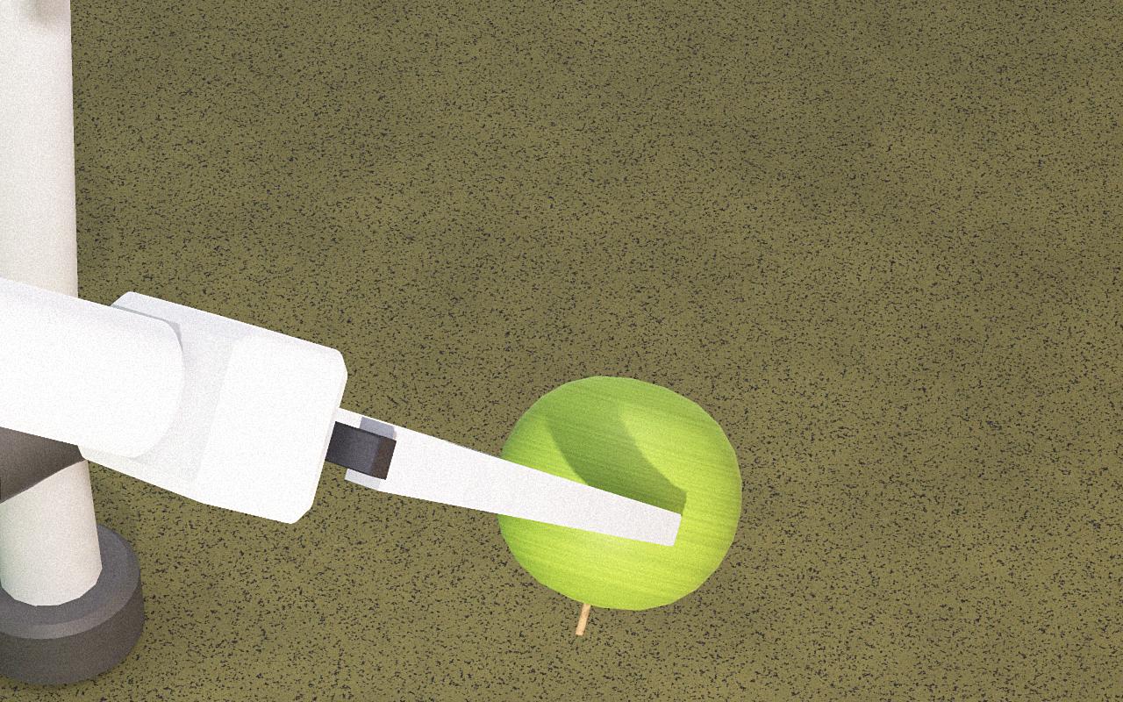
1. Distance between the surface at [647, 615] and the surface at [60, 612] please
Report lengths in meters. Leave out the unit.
0.25
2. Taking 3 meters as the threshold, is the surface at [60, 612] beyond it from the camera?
nope
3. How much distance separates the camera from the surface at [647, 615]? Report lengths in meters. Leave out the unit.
1.63
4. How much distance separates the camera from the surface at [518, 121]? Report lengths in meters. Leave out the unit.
1.89
